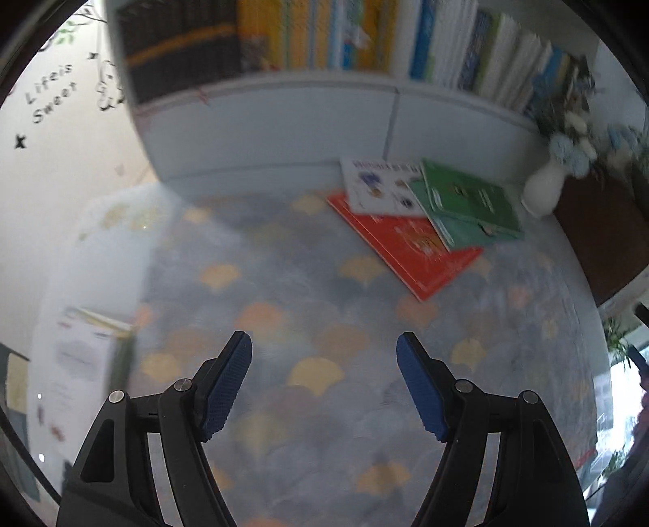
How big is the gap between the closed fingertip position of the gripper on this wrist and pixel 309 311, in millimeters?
160

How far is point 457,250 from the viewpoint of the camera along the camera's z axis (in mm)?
339

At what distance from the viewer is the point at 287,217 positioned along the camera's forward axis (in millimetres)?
370

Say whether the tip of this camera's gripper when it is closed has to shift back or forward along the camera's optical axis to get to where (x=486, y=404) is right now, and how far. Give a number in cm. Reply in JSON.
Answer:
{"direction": "back", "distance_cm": 7.2}

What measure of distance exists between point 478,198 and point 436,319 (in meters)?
0.280

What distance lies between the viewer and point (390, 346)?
0.268m

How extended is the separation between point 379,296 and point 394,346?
6.5 centimetres

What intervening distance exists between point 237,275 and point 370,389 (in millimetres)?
213

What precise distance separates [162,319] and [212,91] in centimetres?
35.8

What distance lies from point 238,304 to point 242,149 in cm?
29.2

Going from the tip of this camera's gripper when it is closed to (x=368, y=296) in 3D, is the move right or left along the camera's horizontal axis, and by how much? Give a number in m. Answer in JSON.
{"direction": "right", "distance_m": 0.056}

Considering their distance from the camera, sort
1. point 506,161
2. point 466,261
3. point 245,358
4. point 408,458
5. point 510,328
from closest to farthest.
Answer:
point 245,358
point 408,458
point 510,328
point 466,261
point 506,161

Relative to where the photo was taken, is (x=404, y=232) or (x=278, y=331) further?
(x=404, y=232)

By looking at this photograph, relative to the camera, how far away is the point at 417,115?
360 mm

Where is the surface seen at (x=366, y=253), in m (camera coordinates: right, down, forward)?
(0.059, -0.025, 0.336)

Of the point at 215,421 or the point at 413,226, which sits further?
the point at 413,226

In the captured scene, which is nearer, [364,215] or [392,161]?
[364,215]

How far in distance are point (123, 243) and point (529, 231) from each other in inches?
31.32

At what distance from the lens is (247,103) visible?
330 millimetres

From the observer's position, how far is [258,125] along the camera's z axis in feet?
1.207

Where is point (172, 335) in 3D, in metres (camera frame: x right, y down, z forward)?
(-0.185, 0.080, 0.263)

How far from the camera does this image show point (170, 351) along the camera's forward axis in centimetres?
25.2

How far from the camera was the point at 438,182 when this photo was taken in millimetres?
409

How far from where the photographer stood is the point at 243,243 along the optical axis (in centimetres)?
34.2

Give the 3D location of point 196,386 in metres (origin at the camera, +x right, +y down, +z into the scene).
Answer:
(-0.043, 0.039, 0.071)

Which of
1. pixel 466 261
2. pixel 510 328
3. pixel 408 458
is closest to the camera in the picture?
pixel 408 458

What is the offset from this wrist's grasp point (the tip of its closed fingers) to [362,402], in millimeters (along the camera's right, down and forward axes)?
(42, 103, 105)
